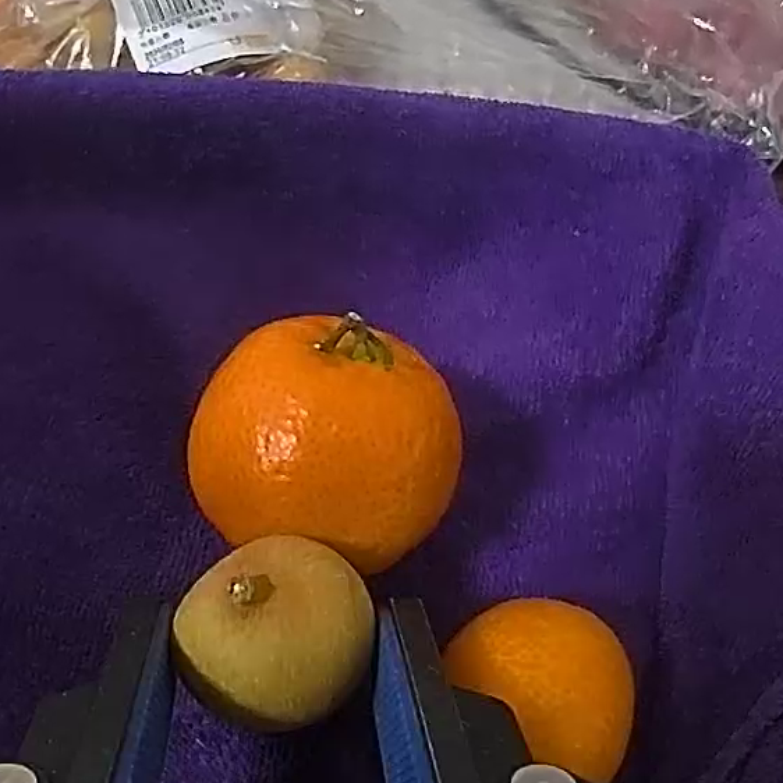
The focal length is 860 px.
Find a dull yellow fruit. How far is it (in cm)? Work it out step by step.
Pixel: (276, 633)
Opposite edges: (197, 693), (362, 574)
Apparent size = √((362 − 197)² + (693 − 574)²) = 203 px
Physical size ≈ 2.7 cm
Distance = focal length × physical size ÷ apparent size = 860 × 2.7 ÷ 203 = 11.4 cm
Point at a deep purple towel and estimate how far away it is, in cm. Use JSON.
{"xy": [9, 238], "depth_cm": 19.9}
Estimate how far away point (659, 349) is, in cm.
16.3
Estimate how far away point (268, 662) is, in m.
0.104
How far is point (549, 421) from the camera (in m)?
0.162
